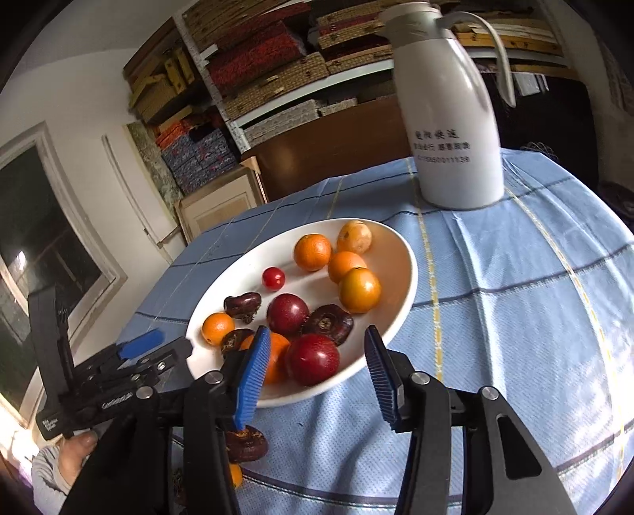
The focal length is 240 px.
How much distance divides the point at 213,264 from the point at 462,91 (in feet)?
1.678

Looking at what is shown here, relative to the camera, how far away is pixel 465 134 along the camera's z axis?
0.219 meters

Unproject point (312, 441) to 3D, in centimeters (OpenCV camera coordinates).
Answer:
(-0.5, 12.3, 14.3)

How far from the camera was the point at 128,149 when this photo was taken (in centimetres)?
100.9

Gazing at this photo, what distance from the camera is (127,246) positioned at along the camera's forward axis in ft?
3.500

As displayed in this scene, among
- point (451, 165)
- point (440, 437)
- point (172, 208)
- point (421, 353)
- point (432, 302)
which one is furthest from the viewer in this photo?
point (172, 208)

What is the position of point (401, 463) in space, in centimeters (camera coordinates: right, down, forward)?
(5.1, 12.0, 11.0)

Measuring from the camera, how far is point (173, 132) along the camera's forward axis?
115.7 centimetres

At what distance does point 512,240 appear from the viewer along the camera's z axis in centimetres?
20.6

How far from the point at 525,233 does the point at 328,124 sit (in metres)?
0.994

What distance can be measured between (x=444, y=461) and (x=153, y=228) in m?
1.606

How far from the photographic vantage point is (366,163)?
1017 mm

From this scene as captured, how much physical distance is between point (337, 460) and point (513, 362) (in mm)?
142

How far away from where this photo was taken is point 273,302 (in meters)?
0.215

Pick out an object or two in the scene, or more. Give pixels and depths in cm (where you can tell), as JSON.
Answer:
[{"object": "dark fruit", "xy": [245, 443], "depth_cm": 13.1}, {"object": "small orange fruit", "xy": [235, 475]}, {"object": "red plum", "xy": [312, 359], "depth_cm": 15.1}, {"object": "white thermos jug", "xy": [447, 115], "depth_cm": 21.6}, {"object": "white plate", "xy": [400, 285], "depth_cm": 20.0}]

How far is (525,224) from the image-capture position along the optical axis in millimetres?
211

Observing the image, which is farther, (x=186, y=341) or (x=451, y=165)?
(x=451, y=165)
